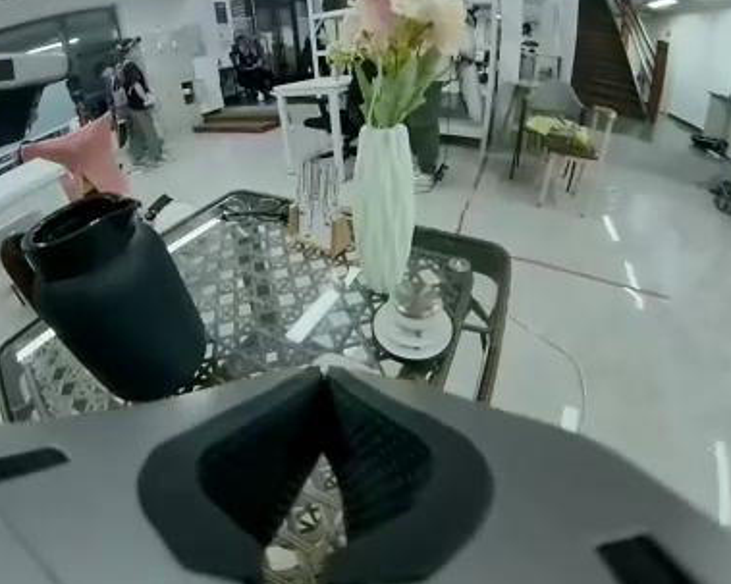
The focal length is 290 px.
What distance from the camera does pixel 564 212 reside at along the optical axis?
1.727 meters

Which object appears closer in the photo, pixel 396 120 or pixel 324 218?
pixel 396 120

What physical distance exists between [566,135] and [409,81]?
215.7 centimetres

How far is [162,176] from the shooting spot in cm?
251.9

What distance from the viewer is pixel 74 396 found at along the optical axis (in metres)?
0.260

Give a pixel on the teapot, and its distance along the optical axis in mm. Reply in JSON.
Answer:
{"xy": [116, 292], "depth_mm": 182}

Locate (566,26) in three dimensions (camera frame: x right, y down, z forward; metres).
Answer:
(3.215, -3.699, 2.841)

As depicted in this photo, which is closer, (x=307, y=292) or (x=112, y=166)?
(x=307, y=292)

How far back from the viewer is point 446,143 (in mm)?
2761

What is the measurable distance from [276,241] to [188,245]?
0.176 m

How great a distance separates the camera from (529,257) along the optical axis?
4.676 feet

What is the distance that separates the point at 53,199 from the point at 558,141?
2574 millimetres

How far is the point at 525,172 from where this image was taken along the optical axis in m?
2.211

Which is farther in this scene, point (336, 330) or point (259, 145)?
point (259, 145)

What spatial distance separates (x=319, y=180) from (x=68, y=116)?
566.0cm

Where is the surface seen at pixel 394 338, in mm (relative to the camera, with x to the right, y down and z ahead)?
(30, 47, 304)

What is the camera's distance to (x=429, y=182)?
204.5 centimetres

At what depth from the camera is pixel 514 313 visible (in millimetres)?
1171
